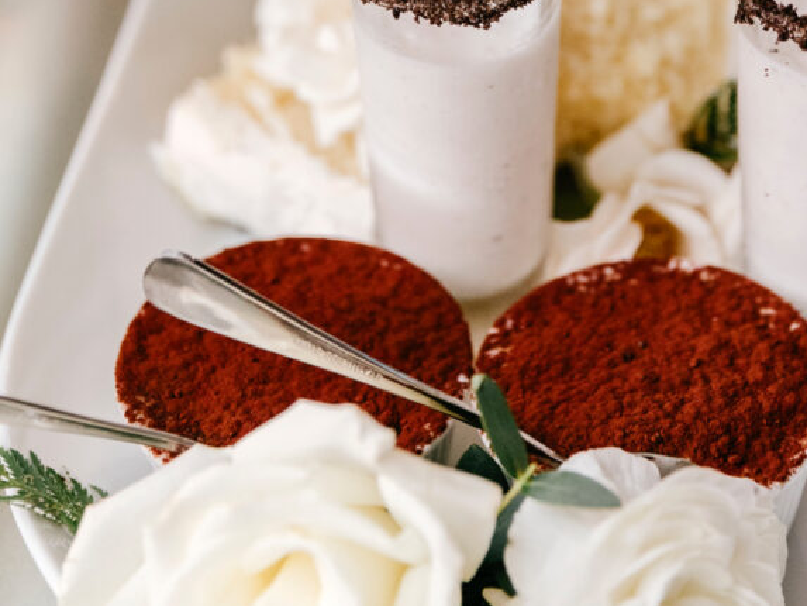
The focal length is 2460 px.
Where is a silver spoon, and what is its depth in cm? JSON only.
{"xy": [288, 333], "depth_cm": 42.0}
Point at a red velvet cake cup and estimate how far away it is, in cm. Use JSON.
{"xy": [668, 369], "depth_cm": 43.2}
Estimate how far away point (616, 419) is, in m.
0.42
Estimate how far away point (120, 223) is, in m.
0.50
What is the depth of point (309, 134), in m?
0.50
